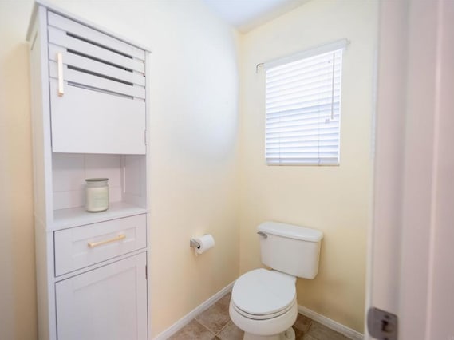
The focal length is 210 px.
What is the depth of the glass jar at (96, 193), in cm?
105.9
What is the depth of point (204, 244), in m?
1.631
